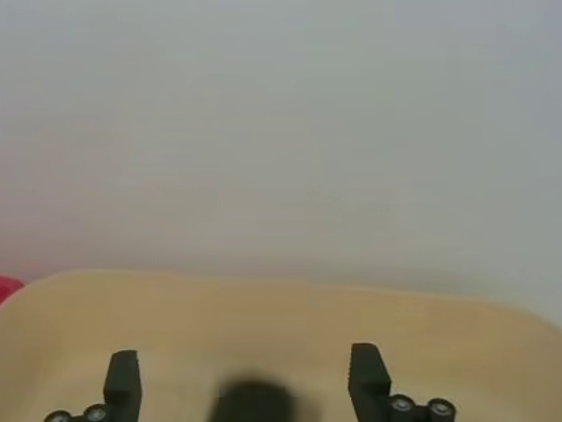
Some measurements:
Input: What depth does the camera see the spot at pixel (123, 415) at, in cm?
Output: 14.2 cm.
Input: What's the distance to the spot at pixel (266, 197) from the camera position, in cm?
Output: 35.1 cm.
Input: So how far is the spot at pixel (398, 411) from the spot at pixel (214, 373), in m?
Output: 0.240 m.
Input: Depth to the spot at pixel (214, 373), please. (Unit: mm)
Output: 368 mm.
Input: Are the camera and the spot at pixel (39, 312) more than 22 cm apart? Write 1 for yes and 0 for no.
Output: 1
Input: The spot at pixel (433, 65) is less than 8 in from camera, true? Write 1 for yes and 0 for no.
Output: 0
